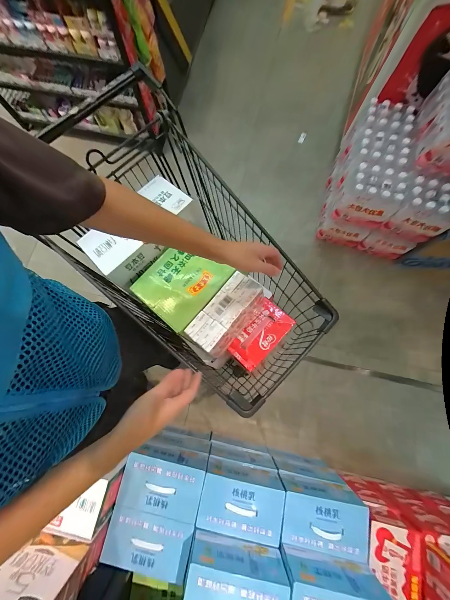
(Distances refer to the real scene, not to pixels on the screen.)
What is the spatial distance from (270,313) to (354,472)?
1.11 meters

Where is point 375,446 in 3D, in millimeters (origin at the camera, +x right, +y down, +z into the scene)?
(710, 690, 1079)

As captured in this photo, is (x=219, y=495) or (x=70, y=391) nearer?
(x=70, y=391)

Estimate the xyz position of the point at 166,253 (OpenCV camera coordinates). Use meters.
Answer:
(-0.156, -0.126, 0.613)

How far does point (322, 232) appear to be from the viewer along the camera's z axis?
139.1 cm

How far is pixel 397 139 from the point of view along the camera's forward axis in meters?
1.09

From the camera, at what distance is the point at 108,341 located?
0.45 metres

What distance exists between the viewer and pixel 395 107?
113.1 cm

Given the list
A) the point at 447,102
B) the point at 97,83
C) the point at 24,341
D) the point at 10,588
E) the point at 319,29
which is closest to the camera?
the point at 24,341

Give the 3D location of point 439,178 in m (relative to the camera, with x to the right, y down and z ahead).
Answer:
(0.988, -0.560, 1.053)

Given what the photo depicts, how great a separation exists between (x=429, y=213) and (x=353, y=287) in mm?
450

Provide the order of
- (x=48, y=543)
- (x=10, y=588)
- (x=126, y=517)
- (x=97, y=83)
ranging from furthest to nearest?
1. (x=97, y=83)
2. (x=126, y=517)
3. (x=48, y=543)
4. (x=10, y=588)

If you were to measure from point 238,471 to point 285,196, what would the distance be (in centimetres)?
139.7

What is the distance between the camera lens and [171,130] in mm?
645

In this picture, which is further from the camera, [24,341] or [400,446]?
[400,446]

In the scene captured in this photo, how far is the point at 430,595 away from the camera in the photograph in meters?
0.74

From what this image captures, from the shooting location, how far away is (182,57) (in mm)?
1565

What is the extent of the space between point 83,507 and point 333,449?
106.6 centimetres

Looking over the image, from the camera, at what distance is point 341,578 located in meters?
0.67

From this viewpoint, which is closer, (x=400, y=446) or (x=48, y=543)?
(x=48, y=543)

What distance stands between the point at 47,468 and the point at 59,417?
57mm

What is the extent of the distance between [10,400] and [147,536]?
895mm

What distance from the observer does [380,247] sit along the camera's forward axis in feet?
4.37
